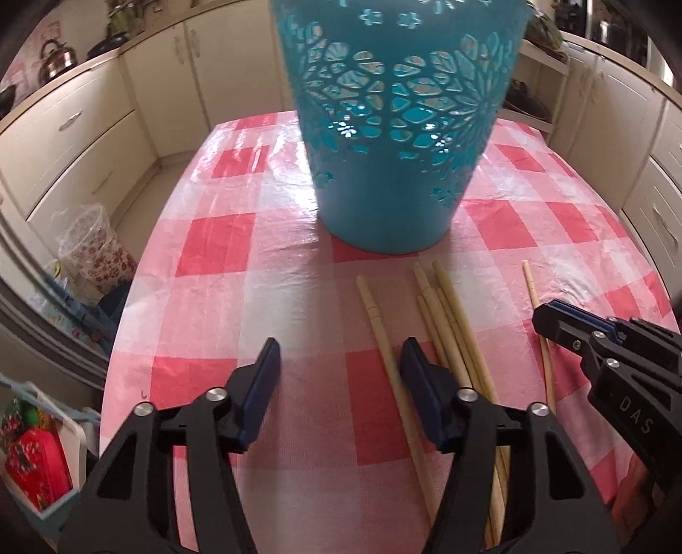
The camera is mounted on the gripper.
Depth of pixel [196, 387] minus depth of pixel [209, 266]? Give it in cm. -4.5 cm
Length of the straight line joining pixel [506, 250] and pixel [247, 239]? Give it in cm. 18.6 cm
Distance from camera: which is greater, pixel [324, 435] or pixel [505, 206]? pixel [505, 206]
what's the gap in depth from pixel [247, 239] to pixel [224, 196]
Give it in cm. 2.7 cm
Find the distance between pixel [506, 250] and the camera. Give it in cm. 16.4 cm
